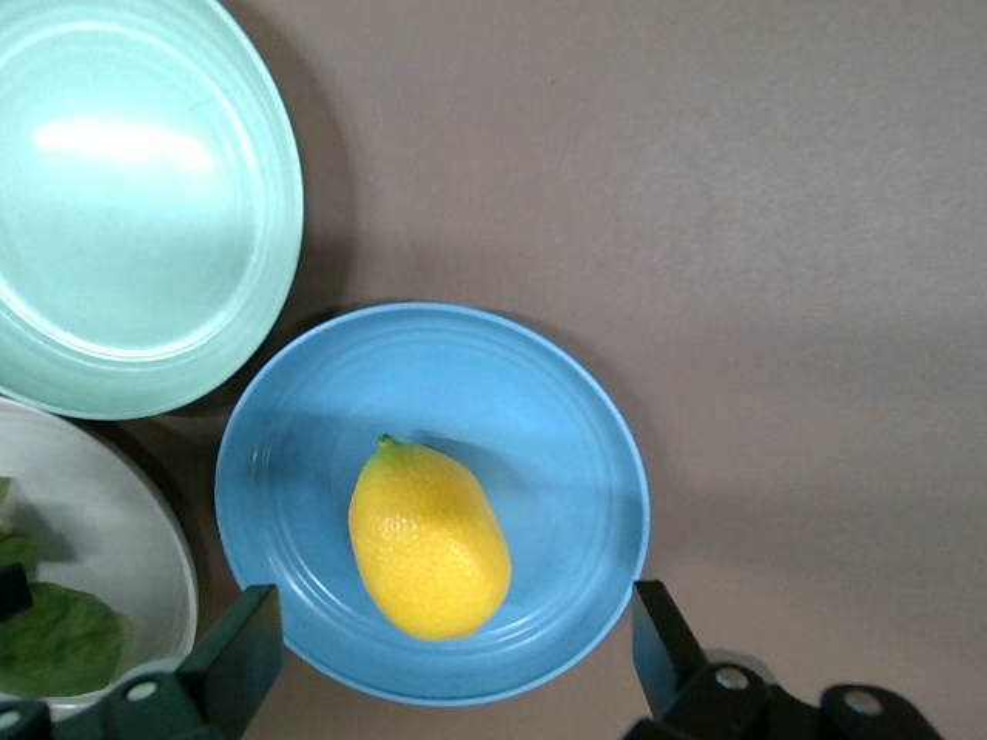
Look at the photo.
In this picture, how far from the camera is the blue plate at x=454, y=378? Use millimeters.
roughly 267 millimeters

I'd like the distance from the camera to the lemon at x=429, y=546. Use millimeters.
roughly 229 millimeters

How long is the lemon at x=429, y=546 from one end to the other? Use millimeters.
roughly 88 millimeters

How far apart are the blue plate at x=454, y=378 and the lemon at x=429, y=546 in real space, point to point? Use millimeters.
roughly 75 millimeters

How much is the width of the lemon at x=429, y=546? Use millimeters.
roughly 57 millimeters

